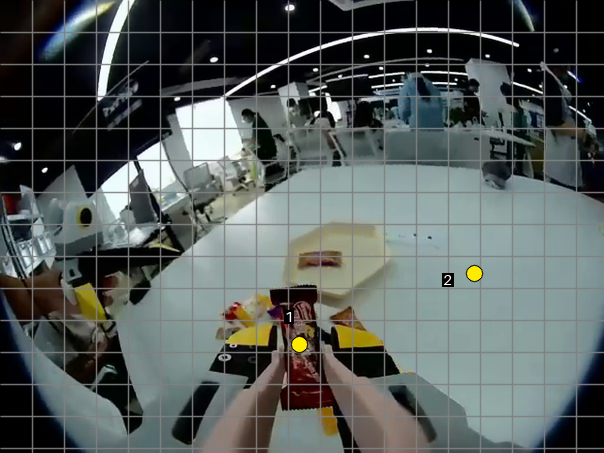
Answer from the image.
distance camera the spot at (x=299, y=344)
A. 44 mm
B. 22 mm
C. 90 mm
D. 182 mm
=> C.
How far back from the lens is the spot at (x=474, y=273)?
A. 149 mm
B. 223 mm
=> B.
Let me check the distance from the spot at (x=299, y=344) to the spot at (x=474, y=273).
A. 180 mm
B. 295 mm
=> B.
